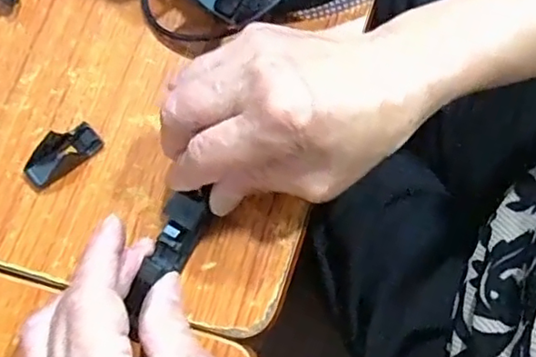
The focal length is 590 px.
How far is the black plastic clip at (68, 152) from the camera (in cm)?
31.9
